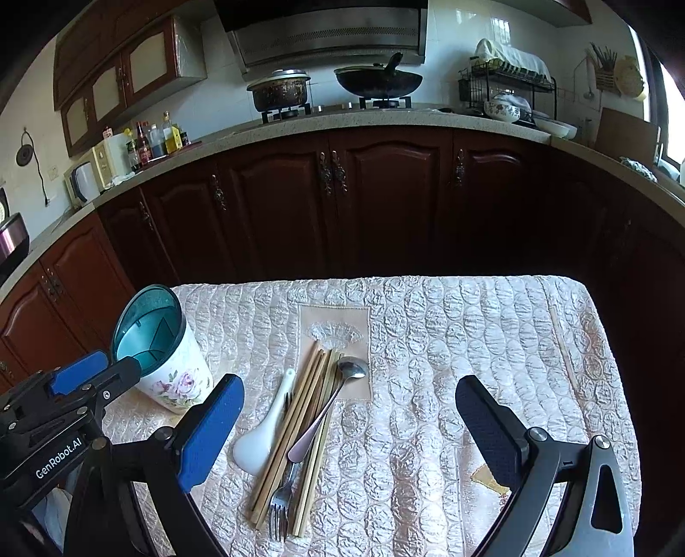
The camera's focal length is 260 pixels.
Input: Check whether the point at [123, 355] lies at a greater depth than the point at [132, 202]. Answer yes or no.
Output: no
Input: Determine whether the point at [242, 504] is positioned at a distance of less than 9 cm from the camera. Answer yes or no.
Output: no
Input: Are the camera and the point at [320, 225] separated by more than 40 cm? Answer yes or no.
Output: yes
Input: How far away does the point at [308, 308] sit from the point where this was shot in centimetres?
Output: From the viewpoint of this photo, the point at [308, 308] is 37.9 cm away.
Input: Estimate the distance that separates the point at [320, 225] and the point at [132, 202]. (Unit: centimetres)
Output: The actual distance between the point at [320, 225] and the point at [132, 202] is close to 85.4 cm.
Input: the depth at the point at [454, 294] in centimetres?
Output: From the lens, the point at [454, 294] is about 35.3 cm away.
